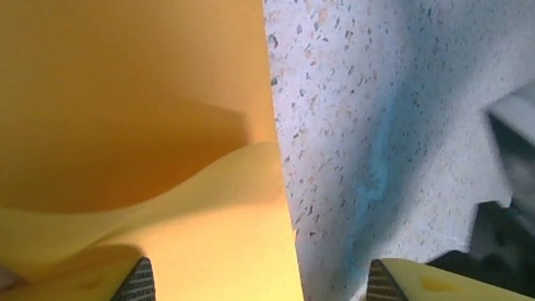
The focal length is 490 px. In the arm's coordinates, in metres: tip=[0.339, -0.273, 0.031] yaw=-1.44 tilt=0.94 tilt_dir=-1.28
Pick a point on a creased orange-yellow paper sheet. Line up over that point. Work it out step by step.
Creased orange-yellow paper sheet: at (60, 81)
Where the gripper would land: (188, 245)
Gap right in the picture: about -0.022 m
Gap up in the picture: about 0.041 m
Picture right, in the arm's axes = (cos(yaw), sin(yaw)) = (cos(-1.44), sin(-1.44)) = (0.130, -0.991)
Picture up, in the arm's axes = (-sin(yaw), cos(yaw)) = (0.991, 0.130)
Move = gap right * picture right + gap up * picture up = -0.022 * (0.130, -0.991) + 0.041 * (0.991, 0.130) = (0.038, 0.027) m
Goal = tip + move = (0.339, -0.273) + (0.038, 0.027) = (0.377, -0.246) m
Length of the move = sqrt(0.038^2 + 0.027^2) = 0.047 m
Already lined up (within 0.02 m)? 0.047 >= 0.02, so no
